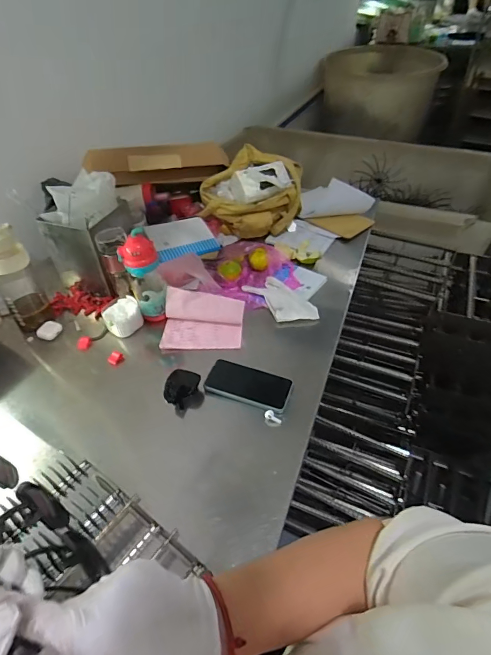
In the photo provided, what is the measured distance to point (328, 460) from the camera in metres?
1.217

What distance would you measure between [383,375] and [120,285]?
0.761m

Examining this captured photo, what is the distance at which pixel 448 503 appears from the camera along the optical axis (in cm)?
135.9

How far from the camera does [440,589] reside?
28.7cm

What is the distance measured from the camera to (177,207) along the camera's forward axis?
1.131 m

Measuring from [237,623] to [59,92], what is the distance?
1.278m

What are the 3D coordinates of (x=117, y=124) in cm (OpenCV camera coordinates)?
(-39.3, -62.7, 119.9)

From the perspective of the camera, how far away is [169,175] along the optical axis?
1081 millimetres

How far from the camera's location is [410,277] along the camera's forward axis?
4.072 ft

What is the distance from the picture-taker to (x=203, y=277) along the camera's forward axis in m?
0.965

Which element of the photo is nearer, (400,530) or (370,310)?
(400,530)

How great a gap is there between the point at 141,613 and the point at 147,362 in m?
0.718

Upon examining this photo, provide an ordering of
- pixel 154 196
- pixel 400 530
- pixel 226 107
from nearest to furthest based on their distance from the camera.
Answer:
pixel 400 530 < pixel 154 196 < pixel 226 107

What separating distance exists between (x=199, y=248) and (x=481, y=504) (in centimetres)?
125.0

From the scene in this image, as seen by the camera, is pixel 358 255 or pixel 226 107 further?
pixel 226 107

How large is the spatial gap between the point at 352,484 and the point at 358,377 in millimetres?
308

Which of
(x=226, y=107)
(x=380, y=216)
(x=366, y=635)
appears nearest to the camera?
(x=366, y=635)

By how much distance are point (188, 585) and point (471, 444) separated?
4.445ft

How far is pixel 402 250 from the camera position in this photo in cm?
127.3

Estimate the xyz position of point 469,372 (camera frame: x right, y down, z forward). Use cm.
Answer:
(69.3, 13.7, 123.8)

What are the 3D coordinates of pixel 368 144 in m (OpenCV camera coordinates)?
(0.558, -0.833, 1.769)

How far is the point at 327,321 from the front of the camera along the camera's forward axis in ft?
4.204

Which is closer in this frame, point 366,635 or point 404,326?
point 366,635
